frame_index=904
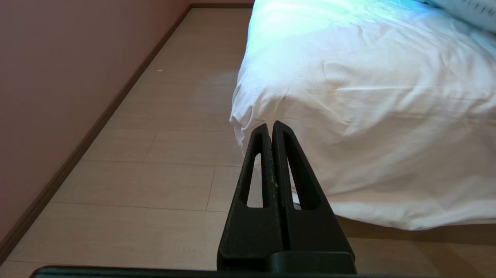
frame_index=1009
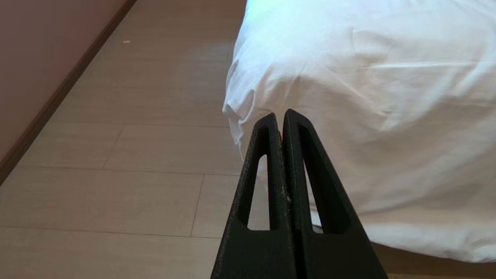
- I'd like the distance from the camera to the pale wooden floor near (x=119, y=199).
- 36.4 in
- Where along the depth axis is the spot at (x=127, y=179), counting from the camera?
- 38.3 in
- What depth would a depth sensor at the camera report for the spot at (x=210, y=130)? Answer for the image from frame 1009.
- 43.4 in
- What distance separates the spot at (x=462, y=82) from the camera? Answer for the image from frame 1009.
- 14.6 in
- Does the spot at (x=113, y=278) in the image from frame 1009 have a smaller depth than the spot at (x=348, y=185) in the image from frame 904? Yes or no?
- no
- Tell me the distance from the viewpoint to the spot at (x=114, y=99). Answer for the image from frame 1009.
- 48.5 in
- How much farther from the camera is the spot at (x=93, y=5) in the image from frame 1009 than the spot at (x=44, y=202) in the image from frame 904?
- 23.3 in
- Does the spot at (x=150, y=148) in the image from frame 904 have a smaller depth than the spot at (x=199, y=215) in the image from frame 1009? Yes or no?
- no
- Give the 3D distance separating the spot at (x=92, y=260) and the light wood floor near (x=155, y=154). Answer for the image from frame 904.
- 16.7 in
